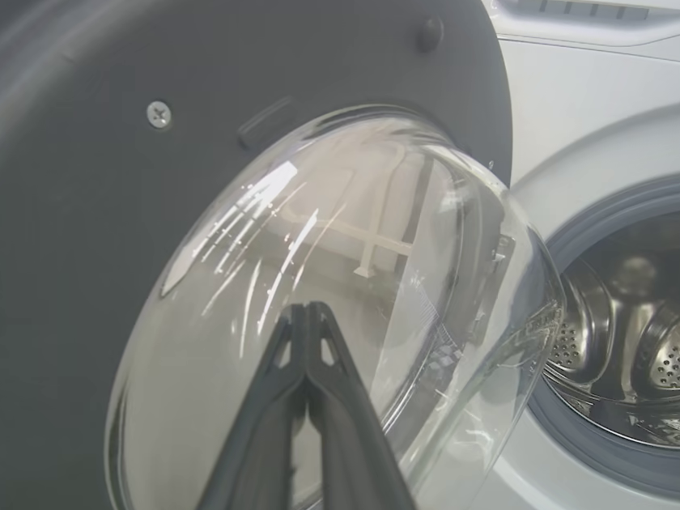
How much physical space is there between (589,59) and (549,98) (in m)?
0.043

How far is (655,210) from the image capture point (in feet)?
1.222

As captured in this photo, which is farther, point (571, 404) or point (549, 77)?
point (571, 404)

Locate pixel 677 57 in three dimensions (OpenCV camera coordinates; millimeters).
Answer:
(274, -160, 322)

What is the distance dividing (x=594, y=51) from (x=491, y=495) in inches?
19.16

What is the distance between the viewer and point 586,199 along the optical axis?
381 millimetres

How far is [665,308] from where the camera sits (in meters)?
0.420

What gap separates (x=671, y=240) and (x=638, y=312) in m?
0.083

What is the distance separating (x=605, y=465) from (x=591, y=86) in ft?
1.295

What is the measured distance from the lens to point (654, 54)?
328 mm

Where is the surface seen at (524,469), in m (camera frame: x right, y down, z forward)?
(0.214, 0.249, 0.477)

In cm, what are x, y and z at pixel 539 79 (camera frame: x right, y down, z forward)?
(18.1, -15.9, 36.5)

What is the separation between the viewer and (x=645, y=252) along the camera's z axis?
1.336ft

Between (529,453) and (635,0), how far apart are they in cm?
46.6

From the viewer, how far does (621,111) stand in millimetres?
348

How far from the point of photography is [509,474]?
47.9 cm

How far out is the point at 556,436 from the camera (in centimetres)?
46.1

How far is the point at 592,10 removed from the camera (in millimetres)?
343

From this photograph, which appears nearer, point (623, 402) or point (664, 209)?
point (664, 209)

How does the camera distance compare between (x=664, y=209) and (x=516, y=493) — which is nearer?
(x=664, y=209)

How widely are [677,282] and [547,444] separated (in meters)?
0.220
